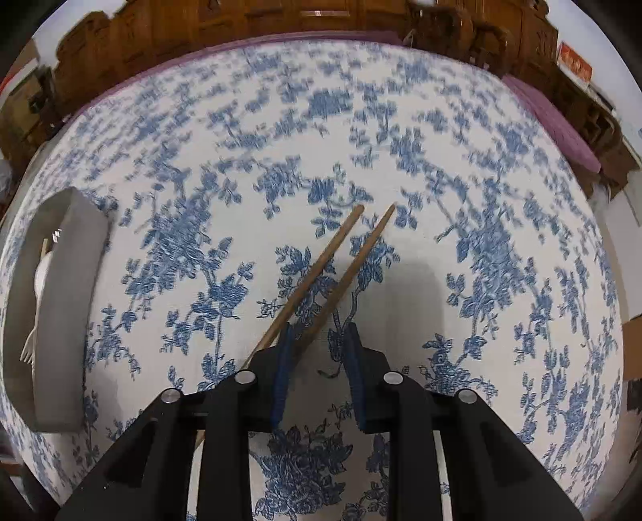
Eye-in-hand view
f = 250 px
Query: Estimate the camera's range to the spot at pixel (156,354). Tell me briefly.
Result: Somewhere near 4.9 in.
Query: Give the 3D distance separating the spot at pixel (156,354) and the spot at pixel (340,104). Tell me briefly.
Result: Somewhere around 10.6 in.
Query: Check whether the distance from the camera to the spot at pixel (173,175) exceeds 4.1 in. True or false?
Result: True
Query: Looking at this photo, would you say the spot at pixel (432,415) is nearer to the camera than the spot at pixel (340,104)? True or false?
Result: True
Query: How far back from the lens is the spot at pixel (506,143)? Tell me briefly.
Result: Looks like 7.8 in.
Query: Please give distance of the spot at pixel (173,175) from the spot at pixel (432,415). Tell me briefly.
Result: Somewhere around 9.5 in.
